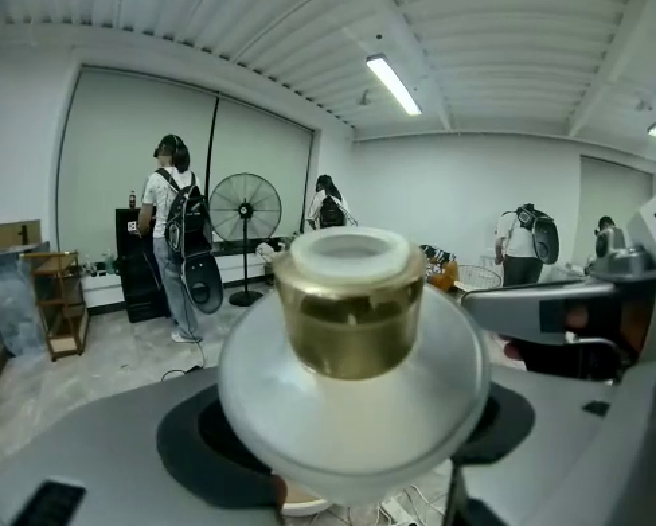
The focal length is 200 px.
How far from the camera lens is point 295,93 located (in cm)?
246.3

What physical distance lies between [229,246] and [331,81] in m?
2.669

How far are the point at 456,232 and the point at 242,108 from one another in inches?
144.43

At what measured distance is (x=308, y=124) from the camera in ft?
9.694

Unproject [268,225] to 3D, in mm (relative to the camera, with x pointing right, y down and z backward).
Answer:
(-649, -404, -2134)

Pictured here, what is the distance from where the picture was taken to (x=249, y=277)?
2792 millimetres

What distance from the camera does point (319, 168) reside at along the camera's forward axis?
329.0cm

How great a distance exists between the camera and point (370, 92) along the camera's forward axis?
7.446 feet

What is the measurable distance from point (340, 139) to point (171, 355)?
13.274 ft

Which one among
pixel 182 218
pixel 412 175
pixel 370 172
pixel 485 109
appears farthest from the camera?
pixel 370 172

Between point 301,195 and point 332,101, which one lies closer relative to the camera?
point 332,101

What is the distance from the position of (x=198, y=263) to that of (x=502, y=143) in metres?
4.108

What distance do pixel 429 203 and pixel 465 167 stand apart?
84.7cm

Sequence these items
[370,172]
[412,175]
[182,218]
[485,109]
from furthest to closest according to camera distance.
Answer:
[370,172]
[412,175]
[485,109]
[182,218]

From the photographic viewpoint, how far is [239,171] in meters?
2.517

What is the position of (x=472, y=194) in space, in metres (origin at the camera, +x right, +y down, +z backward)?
(2.243, -1.075, -2.609)

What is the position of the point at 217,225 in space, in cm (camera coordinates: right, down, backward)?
(-118.0, -39.2, -200.5)

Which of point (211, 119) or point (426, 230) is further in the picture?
point (426, 230)

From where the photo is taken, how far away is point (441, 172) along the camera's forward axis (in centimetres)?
286.6

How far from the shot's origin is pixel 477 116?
2.162 m

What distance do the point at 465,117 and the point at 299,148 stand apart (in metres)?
2.775

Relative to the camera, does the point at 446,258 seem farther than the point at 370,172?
No

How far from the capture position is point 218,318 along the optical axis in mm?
1821
